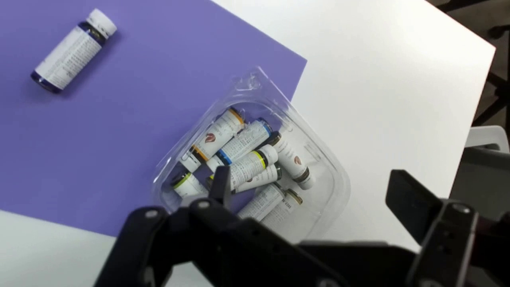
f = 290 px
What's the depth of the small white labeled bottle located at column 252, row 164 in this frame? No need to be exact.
298 millimetres.
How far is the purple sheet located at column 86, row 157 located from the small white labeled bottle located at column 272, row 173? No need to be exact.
186 millimetres.
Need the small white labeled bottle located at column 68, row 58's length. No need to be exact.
78 millimetres.
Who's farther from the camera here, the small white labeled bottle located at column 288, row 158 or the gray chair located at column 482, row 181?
The gray chair.
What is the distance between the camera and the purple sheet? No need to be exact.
276 millimetres.
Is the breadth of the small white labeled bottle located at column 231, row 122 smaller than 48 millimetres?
Yes.
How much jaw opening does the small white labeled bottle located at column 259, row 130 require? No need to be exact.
21 millimetres.
